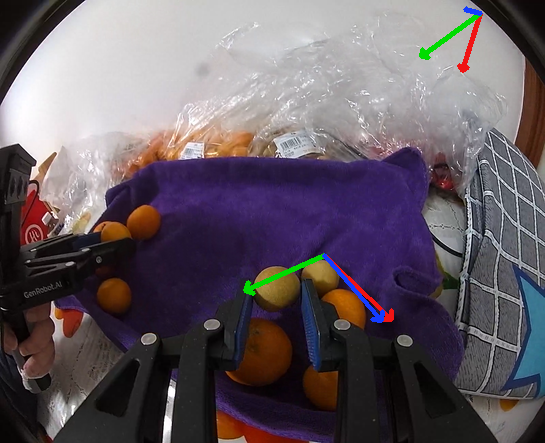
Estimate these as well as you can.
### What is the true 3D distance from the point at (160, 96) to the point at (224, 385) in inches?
19.2 inches

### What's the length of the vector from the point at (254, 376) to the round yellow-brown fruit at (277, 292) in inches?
1.9 inches

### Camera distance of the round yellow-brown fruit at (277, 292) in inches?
4.3 inches

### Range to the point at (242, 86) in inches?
10.4 inches

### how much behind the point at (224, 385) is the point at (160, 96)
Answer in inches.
9.2 inches

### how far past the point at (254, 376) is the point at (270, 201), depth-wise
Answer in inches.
5.0 inches

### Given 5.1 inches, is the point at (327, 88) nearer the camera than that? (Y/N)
N

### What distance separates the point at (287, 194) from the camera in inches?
8.5 inches

